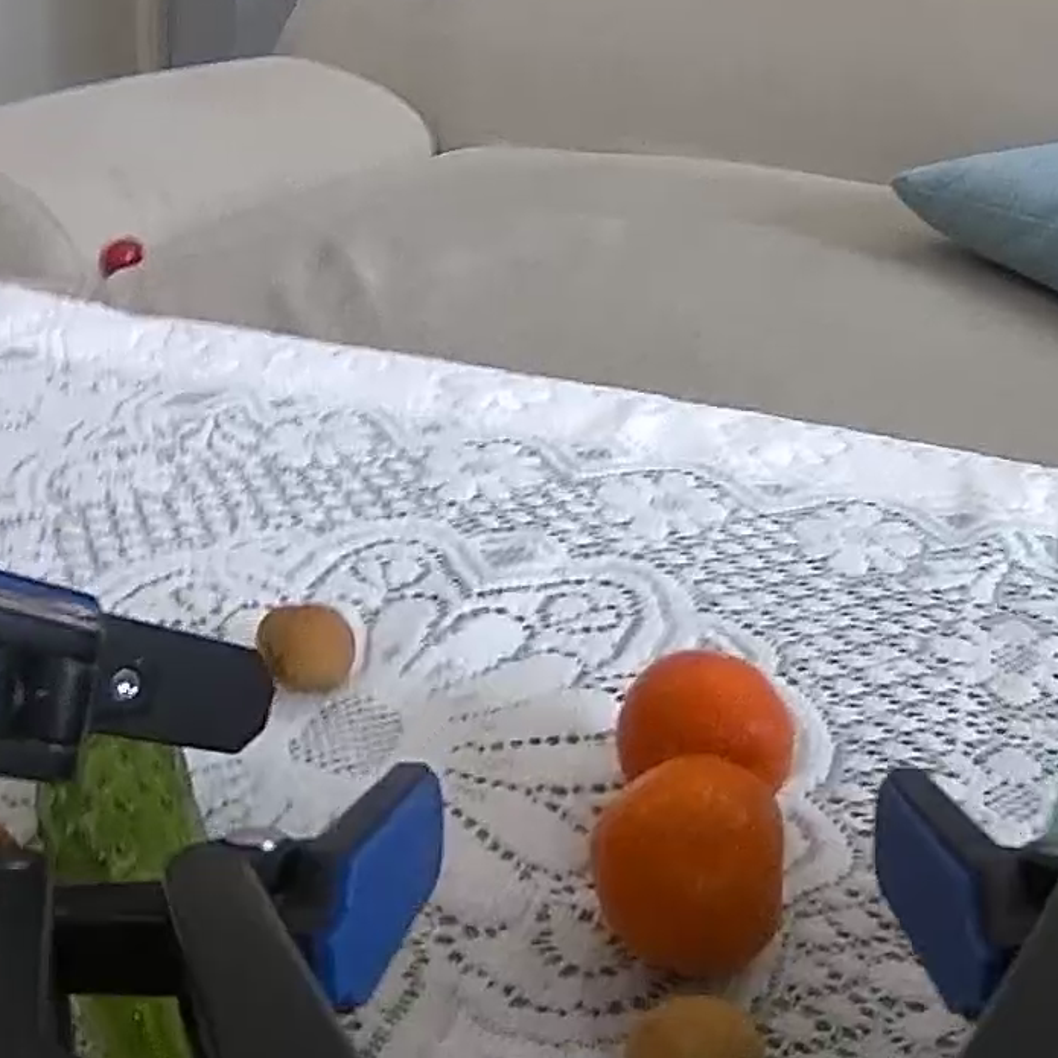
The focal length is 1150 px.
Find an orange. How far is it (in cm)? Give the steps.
Position in the image: (684, 850)
Opposite edges: (592, 866), (781, 866)
Apparent size = 781 − 592 = 189 px
Actual size ≈ 3.9 cm
Depth = focal length × actual size ÷ apparent size = 1150 × 3.9 ÷ 189 = 23.7 cm
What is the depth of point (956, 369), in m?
0.614
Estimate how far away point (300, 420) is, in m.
0.489
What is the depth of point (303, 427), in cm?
48.0
